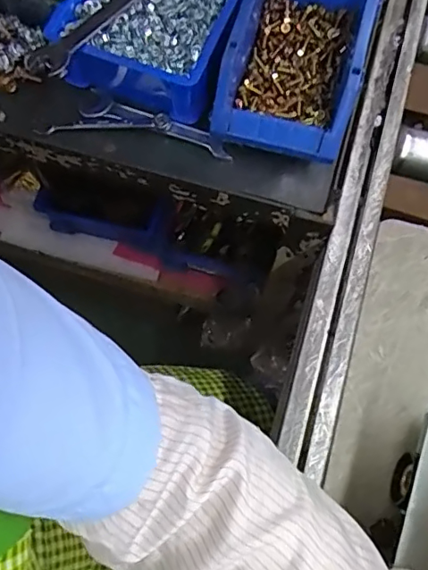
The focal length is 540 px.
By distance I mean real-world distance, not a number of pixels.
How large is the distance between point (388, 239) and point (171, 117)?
0.741ft

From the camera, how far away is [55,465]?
8.67 inches

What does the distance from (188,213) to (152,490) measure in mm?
595

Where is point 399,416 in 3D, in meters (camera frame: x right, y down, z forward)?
(0.148, 0.105, 0.435)

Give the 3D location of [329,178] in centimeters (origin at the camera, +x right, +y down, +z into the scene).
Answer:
(10.4, -9.7, 48.3)

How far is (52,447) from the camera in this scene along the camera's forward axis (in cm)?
21.5

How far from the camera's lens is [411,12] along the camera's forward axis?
55.2 cm

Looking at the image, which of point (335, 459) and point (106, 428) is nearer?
point (106, 428)

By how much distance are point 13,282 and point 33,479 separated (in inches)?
3.16

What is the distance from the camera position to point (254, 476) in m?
0.287

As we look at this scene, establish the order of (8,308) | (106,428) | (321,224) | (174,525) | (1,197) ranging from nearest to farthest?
1. (8,308)
2. (106,428)
3. (174,525)
4. (321,224)
5. (1,197)

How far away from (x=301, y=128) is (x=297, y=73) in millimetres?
74

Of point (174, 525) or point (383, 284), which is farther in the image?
point (383, 284)

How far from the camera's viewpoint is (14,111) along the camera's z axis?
50.7cm

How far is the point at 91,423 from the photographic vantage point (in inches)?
8.94

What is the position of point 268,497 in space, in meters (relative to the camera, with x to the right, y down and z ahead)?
(0.028, 0.111, 0.285)

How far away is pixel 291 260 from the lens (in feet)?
1.837

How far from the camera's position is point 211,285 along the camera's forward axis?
84.9 centimetres

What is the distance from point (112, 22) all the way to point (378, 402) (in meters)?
0.394

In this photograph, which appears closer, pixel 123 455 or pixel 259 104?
pixel 123 455

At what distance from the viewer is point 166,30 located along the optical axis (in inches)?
18.87

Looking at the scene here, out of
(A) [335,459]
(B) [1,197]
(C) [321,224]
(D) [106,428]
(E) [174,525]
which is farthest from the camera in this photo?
(B) [1,197]

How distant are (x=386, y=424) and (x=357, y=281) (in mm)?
119
